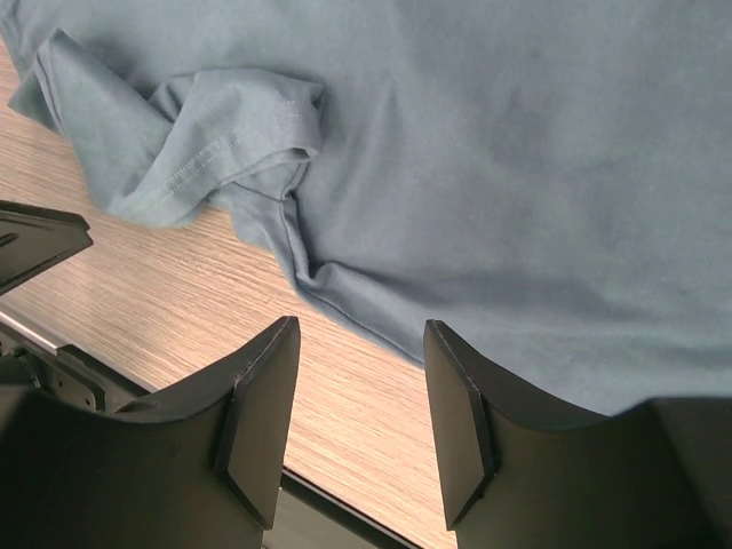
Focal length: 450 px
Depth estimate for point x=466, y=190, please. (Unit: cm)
20.5
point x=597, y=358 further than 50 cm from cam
no
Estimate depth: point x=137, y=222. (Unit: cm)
27.4
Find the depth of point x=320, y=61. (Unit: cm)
22.4
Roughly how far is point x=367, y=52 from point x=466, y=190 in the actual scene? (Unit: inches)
3.2
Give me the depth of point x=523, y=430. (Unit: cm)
5.5
